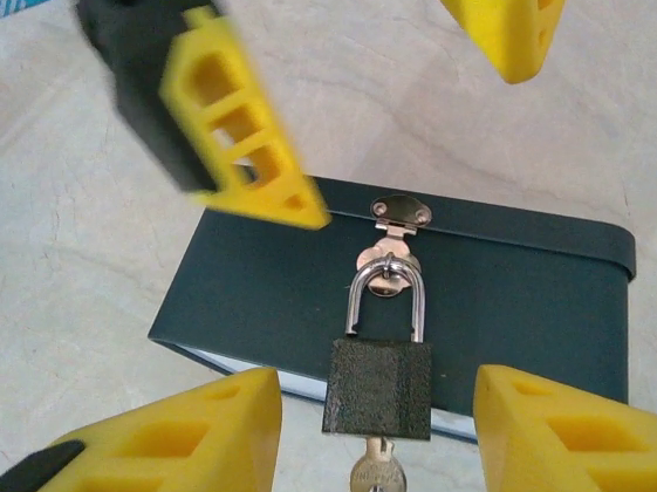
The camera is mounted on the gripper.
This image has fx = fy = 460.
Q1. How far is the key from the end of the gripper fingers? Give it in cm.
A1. ~4.7cm.

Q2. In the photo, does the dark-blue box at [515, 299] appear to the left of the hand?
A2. No.

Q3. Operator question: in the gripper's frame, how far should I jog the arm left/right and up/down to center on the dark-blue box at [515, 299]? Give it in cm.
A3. Right 4.8cm and down 2.1cm.

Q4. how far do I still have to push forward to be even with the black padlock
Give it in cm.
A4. ~3.2cm.

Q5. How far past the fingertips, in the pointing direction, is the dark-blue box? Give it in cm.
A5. ~6.1cm.

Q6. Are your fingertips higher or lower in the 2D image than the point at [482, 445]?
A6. Higher.

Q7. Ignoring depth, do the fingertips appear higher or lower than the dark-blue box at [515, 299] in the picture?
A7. Lower.

